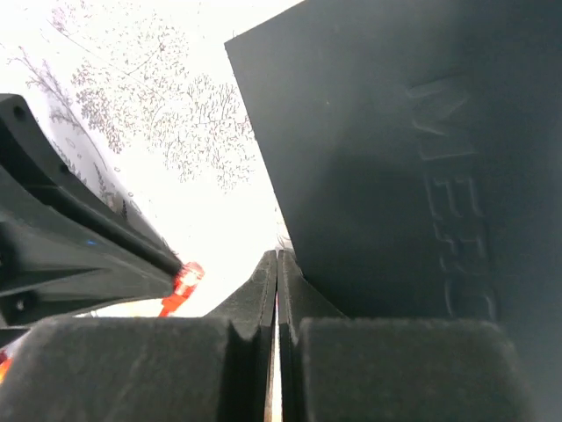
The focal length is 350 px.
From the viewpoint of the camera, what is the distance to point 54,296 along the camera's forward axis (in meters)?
0.175

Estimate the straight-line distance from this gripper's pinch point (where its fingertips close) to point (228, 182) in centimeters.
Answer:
4.0

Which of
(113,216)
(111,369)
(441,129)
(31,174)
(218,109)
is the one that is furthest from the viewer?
(113,216)

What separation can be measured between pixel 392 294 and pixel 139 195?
148 mm

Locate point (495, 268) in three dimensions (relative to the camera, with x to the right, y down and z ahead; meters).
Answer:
(0.053, 0.013, 0.084)

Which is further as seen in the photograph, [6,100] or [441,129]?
[6,100]

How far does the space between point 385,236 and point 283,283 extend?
0.034 metres

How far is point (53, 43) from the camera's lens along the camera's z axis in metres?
0.175

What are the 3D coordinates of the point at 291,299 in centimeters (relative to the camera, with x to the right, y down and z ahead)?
(0.3, 2.3, 9.2)

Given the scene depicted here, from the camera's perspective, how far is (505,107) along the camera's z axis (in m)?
0.070

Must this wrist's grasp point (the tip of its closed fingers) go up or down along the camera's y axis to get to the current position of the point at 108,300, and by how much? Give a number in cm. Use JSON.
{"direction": "down", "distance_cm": 2.6}

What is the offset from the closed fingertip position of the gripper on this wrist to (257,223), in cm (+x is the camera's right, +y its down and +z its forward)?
(-0.9, -1.5, 0.3)

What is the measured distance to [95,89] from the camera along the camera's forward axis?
0.567 feet

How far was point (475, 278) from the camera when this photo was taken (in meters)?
0.088

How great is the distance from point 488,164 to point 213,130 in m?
0.102

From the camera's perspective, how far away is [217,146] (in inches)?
5.70

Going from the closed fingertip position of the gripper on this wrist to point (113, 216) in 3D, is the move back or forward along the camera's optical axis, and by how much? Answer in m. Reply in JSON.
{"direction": "forward", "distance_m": 0.034}

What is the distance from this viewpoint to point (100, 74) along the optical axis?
16.5cm

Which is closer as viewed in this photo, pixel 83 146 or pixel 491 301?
pixel 491 301

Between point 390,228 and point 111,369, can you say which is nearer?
point 111,369

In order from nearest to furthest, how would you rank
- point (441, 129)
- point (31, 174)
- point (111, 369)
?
point (111, 369) < point (441, 129) < point (31, 174)

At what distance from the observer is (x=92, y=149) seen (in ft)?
0.653

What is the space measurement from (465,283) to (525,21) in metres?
0.061

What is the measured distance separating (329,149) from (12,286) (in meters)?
0.158

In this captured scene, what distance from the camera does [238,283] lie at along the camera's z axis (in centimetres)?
18.0

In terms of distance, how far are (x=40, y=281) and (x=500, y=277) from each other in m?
0.184

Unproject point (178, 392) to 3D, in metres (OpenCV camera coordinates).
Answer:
(-0.009, 0.016, 0.030)
